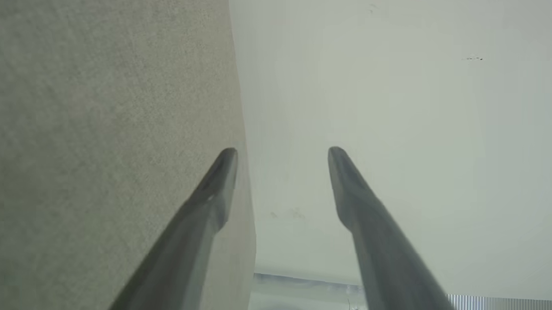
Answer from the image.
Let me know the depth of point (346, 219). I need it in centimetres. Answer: around 8.5 cm
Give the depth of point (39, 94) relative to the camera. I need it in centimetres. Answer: around 10.9 cm
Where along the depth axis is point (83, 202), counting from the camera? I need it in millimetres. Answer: around 138 mm
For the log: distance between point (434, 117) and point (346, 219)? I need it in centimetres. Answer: around 67.9 cm
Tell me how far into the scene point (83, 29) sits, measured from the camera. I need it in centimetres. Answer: around 12.2 cm
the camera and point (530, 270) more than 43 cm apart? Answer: yes
